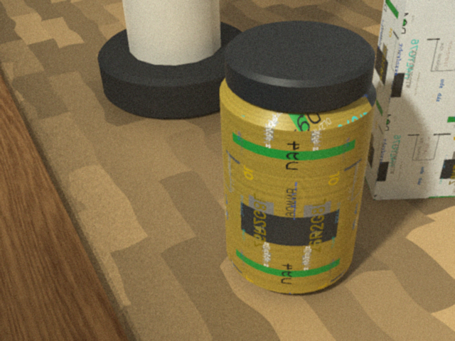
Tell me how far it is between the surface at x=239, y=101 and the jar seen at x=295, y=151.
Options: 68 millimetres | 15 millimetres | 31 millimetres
31 millimetres
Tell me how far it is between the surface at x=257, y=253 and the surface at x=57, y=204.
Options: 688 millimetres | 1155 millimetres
1155 millimetres
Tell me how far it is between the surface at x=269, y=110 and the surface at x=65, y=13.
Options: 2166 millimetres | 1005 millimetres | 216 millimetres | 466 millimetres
466 millimetres
